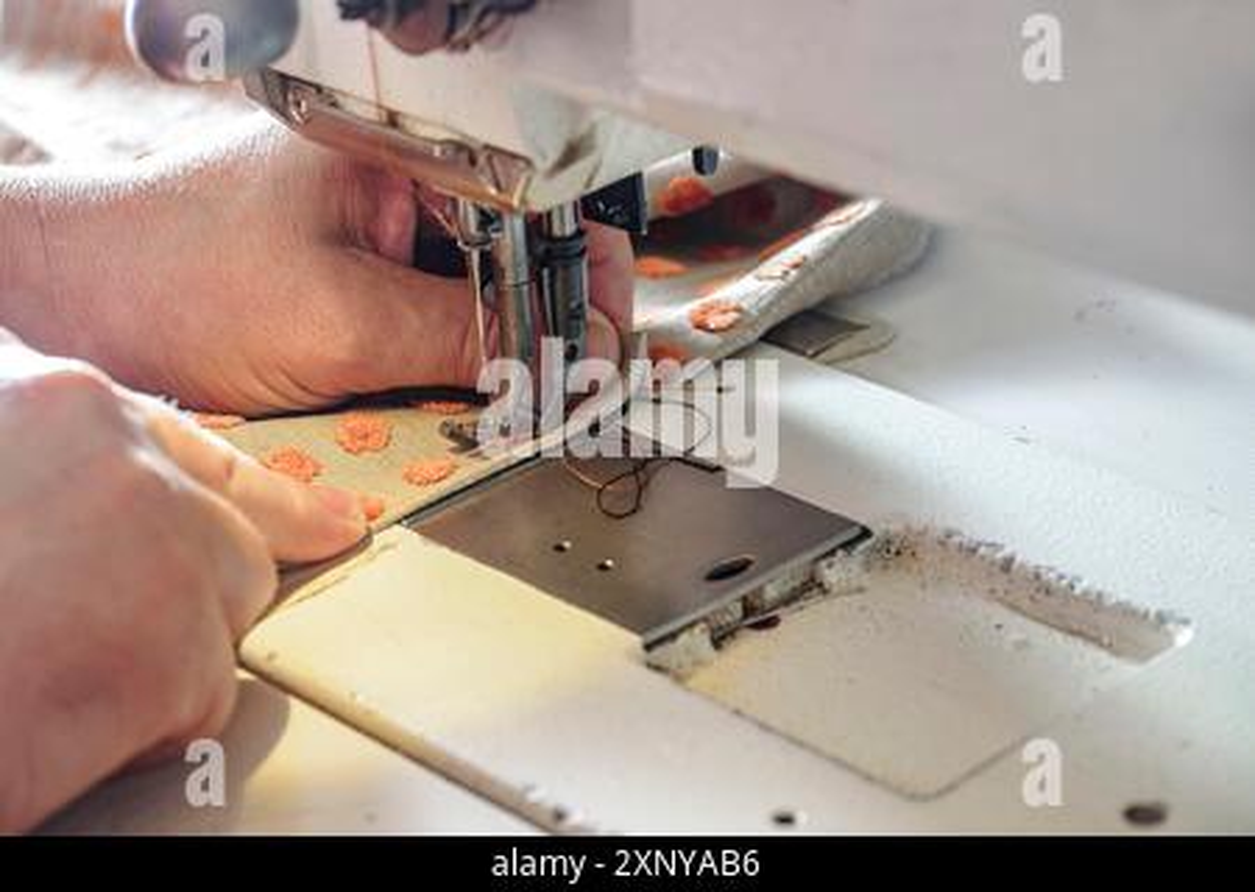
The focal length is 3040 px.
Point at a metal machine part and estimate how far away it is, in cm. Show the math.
Position in the image: (642, 547)
Edges: (414, 525), (860, 536)
Apparent span = sqrt((860 - 414)**2 + (536 - 525)**2) = 446 px
Physical span ~ 7.5 cm
Distance = focal length * physical span / apparent span = 3040 * 7.5 / 446 = 51.1 cm
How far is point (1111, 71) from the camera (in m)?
0.397
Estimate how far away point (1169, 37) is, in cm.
39.1
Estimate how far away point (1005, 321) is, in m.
0.613
